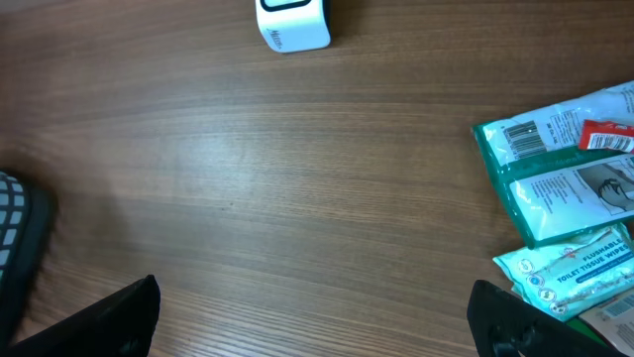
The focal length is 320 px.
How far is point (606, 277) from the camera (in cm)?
27.7
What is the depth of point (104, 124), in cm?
56.2
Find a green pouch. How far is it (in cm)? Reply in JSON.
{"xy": [565, 186], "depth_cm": 30.3}
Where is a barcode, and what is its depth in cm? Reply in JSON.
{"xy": [522, 137], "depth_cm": 33.0}
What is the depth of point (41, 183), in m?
0.596
